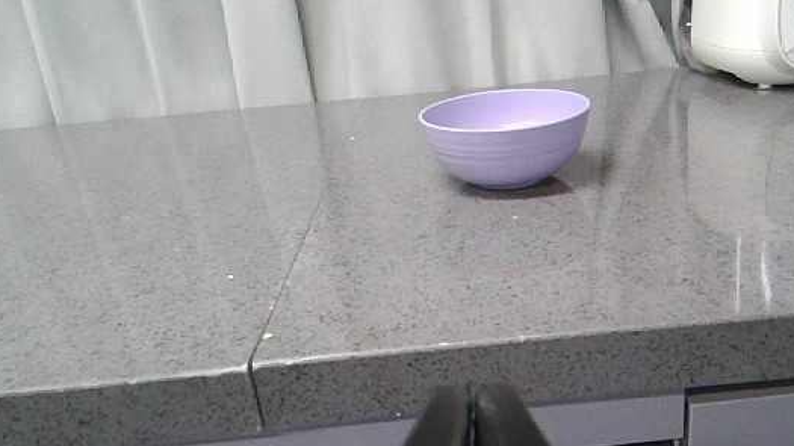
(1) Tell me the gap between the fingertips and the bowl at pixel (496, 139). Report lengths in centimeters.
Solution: 42.3cm.
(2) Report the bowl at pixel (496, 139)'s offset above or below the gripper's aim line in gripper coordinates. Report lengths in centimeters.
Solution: Down 4.5cm.
